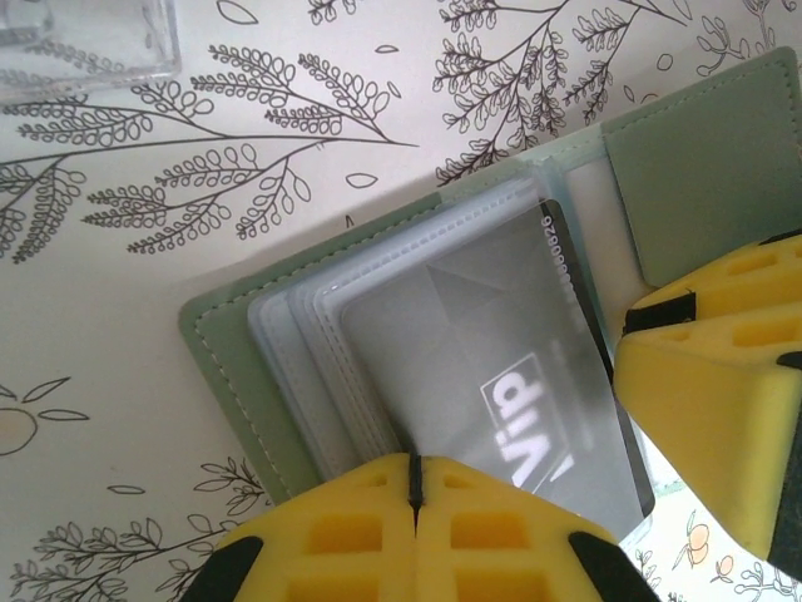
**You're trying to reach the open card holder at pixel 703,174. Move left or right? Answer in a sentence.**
To line up with the open card holder at pixel 703,174, the gripper must shift right.

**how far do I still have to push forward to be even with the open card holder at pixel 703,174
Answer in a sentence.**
The gripper's remaining advance to be level with the open card holder at pixel 703,174 is 2.1 in.

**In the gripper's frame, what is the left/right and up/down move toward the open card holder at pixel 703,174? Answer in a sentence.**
The gripper should go 2.9 in to the right and 1.9 in up.

